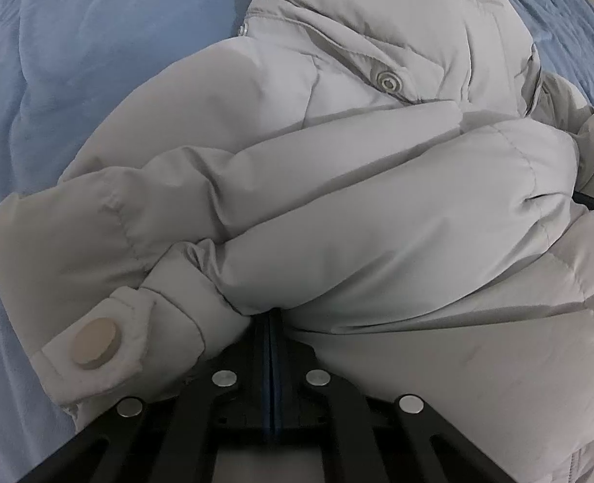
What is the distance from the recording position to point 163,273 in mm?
95

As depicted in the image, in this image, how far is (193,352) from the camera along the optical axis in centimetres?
8.8

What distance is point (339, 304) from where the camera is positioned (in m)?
0.109

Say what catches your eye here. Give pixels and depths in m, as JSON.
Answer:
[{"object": "jacket", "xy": [358, 239], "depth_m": 0.103}]

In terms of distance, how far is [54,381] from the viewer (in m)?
0.056

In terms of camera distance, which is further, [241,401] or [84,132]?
[84,132]

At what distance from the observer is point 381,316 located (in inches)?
4.36

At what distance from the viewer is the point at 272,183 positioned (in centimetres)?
11.3

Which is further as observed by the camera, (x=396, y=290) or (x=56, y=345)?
(x=396, y=290)

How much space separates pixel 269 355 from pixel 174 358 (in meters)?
0.030

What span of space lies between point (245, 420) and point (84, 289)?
0.236ft

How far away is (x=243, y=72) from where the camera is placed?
0.448ft

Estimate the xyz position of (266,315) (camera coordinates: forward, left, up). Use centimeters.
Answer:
(10.4, 1.1, -2.6)

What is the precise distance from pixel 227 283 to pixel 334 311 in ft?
0.134

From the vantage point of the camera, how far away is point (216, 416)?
0.064 m

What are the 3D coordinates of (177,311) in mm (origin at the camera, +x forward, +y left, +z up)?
(89, 38, -23)

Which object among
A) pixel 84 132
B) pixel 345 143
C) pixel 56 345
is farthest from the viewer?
pixel 84 132

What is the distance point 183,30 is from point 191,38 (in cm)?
1.4
